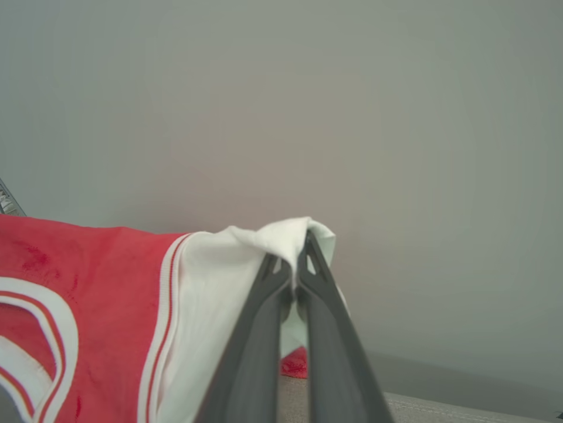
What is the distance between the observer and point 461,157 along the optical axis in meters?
0.26

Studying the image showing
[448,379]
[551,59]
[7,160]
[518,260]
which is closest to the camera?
[551,59]

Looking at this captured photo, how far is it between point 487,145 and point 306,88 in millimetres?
168

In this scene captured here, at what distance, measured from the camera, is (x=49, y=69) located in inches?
14.03

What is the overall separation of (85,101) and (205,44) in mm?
204

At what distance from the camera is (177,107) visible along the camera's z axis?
0.33 metres

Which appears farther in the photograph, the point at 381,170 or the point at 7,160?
the point at 7,160

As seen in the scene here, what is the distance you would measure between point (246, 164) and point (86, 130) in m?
0.25

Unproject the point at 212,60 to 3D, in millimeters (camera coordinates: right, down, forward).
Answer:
(-69, -149, 283)

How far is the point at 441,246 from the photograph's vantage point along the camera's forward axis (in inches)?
12.67

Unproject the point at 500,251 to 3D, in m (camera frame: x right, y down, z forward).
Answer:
(0.234, 0.043, 0.301)

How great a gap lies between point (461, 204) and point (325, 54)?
0.20 meters

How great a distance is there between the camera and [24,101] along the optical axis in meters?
0.41

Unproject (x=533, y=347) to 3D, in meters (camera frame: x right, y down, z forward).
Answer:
(0.326, 0.176, 0.357)

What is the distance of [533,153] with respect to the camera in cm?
23.9

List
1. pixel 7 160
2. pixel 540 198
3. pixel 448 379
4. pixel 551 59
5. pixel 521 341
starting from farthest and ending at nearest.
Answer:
pixel 7 160, pixel 448 379, pixel 521 341, pixel 540 198, pixel 551 59

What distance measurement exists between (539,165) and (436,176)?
83 millimetres

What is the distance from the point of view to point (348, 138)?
0.934 feet

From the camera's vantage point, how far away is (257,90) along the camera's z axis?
0.941 feet

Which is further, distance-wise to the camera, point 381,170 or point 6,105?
point 6,105

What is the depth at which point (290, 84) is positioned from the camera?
0.27 metres

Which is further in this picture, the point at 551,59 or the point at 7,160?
the point at 7,160

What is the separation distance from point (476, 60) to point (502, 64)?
0.76 inches
